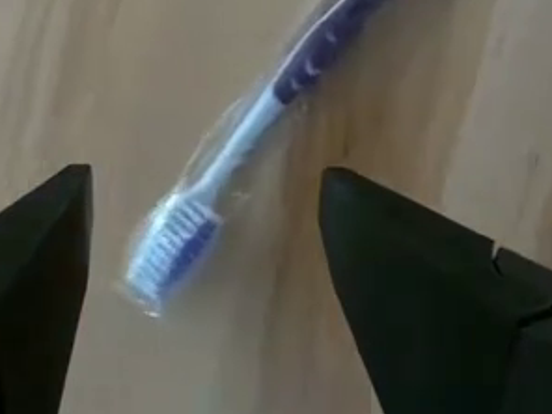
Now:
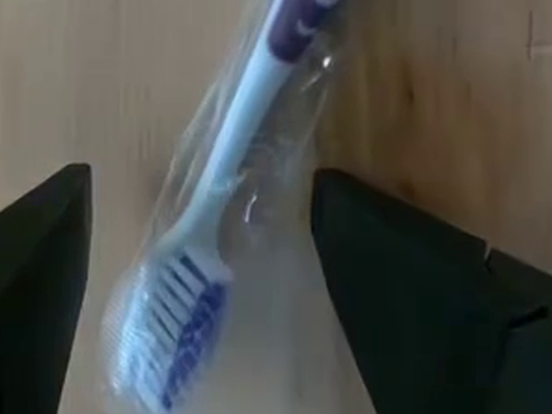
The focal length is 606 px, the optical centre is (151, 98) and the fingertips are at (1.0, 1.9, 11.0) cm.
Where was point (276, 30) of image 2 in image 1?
[279, 83]
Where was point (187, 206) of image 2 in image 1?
[202, 176]
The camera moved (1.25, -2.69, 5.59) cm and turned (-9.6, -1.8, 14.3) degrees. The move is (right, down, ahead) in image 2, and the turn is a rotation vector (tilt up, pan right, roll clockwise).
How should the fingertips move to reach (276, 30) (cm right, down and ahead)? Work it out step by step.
In image 1: (279, 83)
Lens distortion: small
Corrected for the turn = (279, 83) rotated by (9.6, 1.8, -14.3) degrees = (281, -54)
Disparity in y = -54 - 30 = -84 px
Pixels from centre = -54 - 98 = -152 px
Depth = (focal length * move down - pixels from centre * move ahead) / disparity = (606 * (-2.69) - (-152) * 5.59) / (-84) = (-1630.14 - (-849.68)) / (-84) = -780.46 / (-84) = 9.3 cm
Right of the camera = (x - centre x) * depth / focal length = (276 - 151) * 9.3 / 606 = 1.9 cm
Down from the camera = (y - centre y) * depth / focal length = (30 - 98) * 9.3 / 606 = -1.0 cm
Offset = (right, down, depth) - fingertips = (1.9, -1.0, 9.3) - (1.0, 1.9, 11.0) = (0.9, -2.9, -1.7) cm
Between the fingers? no
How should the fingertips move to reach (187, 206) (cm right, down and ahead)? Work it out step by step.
In image 1: (202, 176)
Lens distortion: small
Corrected for the turn = (202, 176) rotated by (9.6, 1.8, -14.3) degrees = (226, 58)
Disparity in y = 58 - 206 = -148 px
Pixels from centre = 58 - 98 = -40 px
Depth = (focal length * move down - pixels from centre * move ahead) / disparity = (606 * (-2.69) - (-40) * 5.59) / (-148) = (-1630.14 - (-223.6)) / (-148) = -1406.54 / (-148) = 9.5 cm
Right of the camera = (x - centre x) * depth / focal length = (187 - 151) * 9.5 / 606 = 0.6 cm
Down from the camera = (y - centre y) * depth / focal length = (206 - 98) * 9.5 / 606 = 1.7 cm
Offset = (right, down, depth) - fingertips = (0.6, 1.7, 9.5) - (1.0, 1.9, 11.0) = (-0.4, -0.2, -1.5) cm
Between the fingers? yes
